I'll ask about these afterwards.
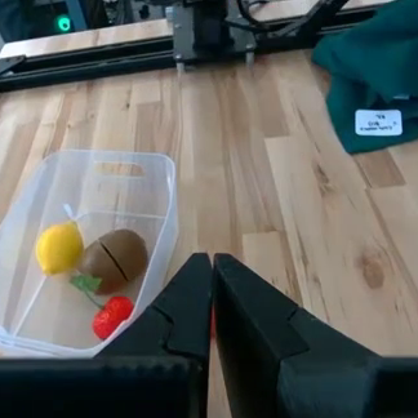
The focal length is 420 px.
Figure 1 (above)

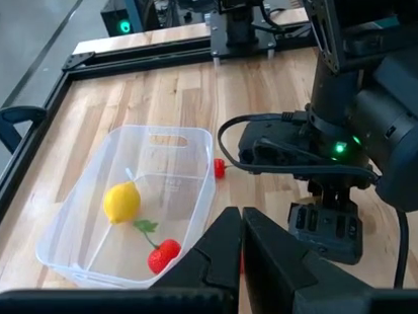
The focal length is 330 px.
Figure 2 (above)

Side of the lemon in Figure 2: left.
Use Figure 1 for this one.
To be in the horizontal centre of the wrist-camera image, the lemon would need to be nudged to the right.
